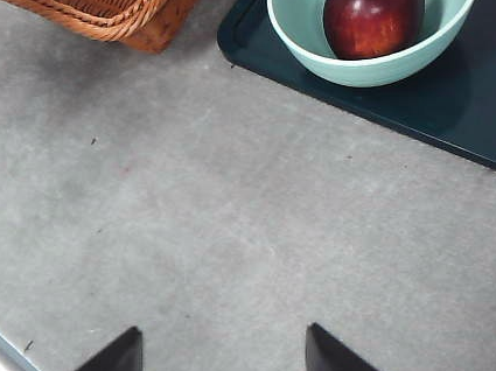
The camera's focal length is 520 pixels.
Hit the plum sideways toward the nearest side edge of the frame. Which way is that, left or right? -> Right.
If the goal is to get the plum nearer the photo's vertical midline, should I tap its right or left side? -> Right.
